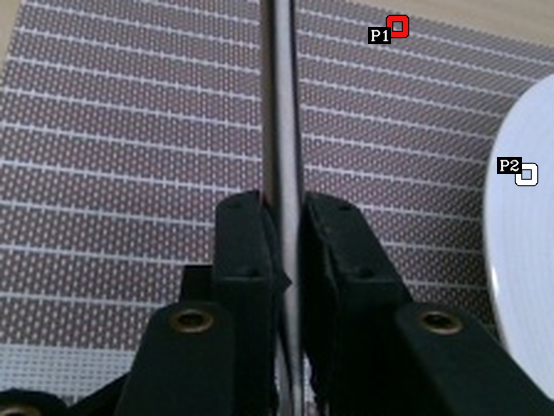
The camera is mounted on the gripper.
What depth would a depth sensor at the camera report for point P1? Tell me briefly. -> Around 23.4 cm.
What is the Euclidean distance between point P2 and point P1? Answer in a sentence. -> That's roughly 10.3 cm.
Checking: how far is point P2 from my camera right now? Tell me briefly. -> 16.0 cm, roughly.
